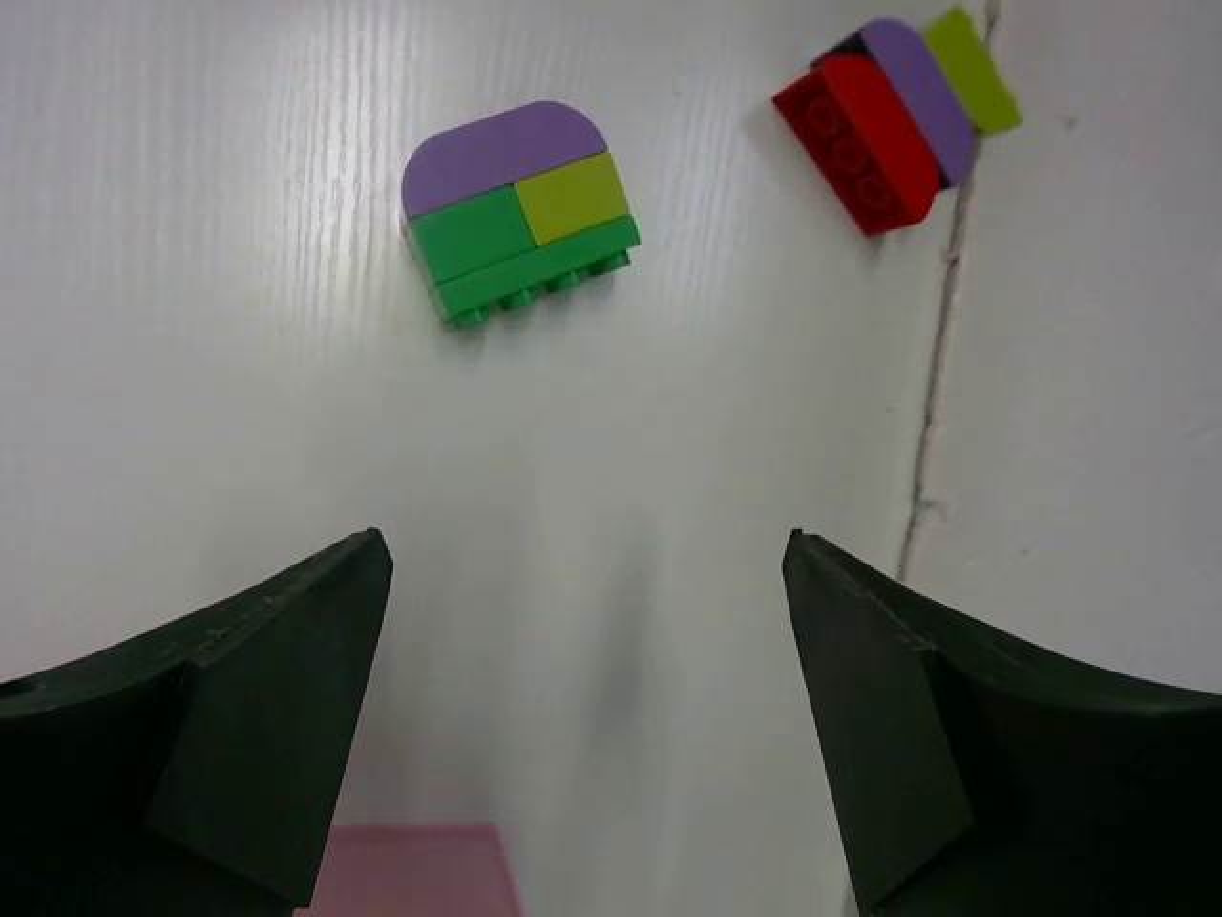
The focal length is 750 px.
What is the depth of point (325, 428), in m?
0.237
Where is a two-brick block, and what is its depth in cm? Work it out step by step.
Pixel: (516, 205)
Edge pixels: (414, 246), (614, 170)
Size in pixels = sqrt((614 - 414)^2 + (246 - 170)^2) = 214 px
Physical size ≈ 6.3 cm
Distance from the camera = focal length * physical size / size in pixels = 750 * 6.3 / 214 = 22.1 cm
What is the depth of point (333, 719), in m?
0.122
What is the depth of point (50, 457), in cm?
21.5
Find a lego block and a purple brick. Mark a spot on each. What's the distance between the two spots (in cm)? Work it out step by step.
Lego block: at (569, 199), depth ≈ 22.0 cm
Purple brick: at (468, 161), depth ≈ 21.1 cm
Offset in the image plane ≈ 2.9 cm
Depth offset = 22.0 - 21.1 = 0.9 cm
Straight-line distance = sqrt(offset in the image plane^2 + depth offset^2) = sqrt(2.9^2 + 0.9^2) = 3.0 cm
